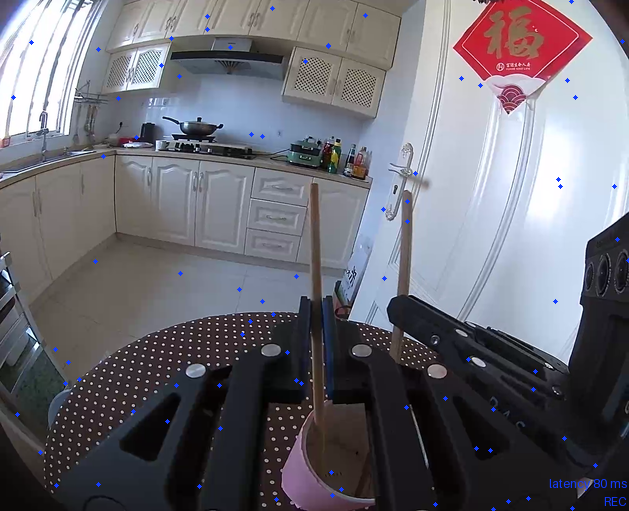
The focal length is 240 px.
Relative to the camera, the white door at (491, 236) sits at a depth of 0.4 m.
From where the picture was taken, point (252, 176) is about 1.5 m away.
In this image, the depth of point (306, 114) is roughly 1.8 m.
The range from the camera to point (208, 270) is 1.6 m.
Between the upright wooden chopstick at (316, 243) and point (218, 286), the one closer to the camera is the upright wooden chopstick at (316, 243).
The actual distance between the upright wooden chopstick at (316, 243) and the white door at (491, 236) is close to 0.4 m.
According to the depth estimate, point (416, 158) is 0.6 m from the camera.
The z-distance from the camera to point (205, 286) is 1.4 m.
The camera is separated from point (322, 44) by 1.3 m.
